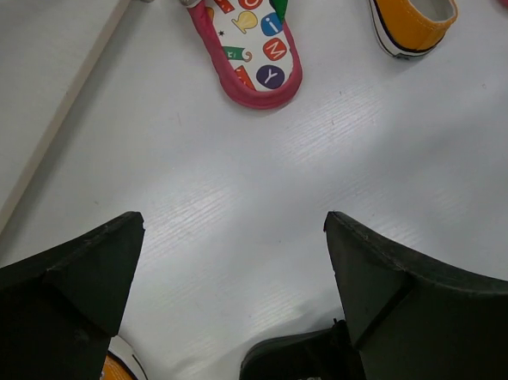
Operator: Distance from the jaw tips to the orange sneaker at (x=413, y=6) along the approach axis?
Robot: 22.8 cm
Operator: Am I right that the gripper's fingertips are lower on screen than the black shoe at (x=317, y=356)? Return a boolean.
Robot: false
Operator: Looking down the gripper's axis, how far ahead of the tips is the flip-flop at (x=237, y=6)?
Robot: 26.7 cm
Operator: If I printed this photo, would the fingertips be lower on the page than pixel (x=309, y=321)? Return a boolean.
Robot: false
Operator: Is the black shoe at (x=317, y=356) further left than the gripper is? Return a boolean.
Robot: false
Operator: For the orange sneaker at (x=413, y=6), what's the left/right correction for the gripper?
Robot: right: 15.6 cm
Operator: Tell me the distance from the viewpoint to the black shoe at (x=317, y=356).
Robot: 29.5 cm
